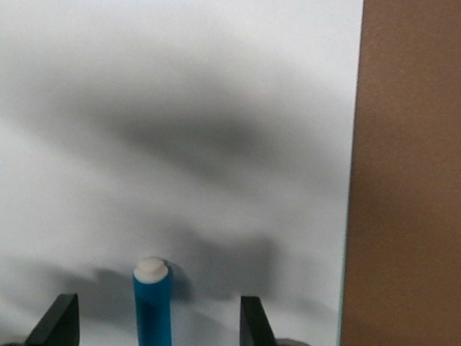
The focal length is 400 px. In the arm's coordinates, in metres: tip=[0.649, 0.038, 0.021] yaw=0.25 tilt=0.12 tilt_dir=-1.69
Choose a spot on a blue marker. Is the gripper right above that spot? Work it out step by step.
Blue marker: pixel (152, 277)
Where the gripper would land: (164, 301)
Gap right in the picture ≈ -0.005 m
Gap up in the picture ≈ 0.010 m
Picture right, in the arm's axes = (cos(yaw), sin(yaw)) = (cos(0.25), sin(0.25)) = (0.969, 0.247)
Picture up, in the arm's axes = (-sin(yaw), cos(yaw)) = (-0.247, 0.969)
Move = gap right * picture right + gap up * picture up = -0.005 * (0.969, 0.247) + 0.010 * (-0.247, 0.969) = (-0.007, 0.008) m
Target = tip + move = (0.649, 0.038) + (-0.007, 0.008) = (0.642, 0.046) m
Length of the move = sqrt((-0.007)^2 + 0.008^2) = 0.011 m
Lined up (within 0.02 m)? 0.011 < 0.02, so yes
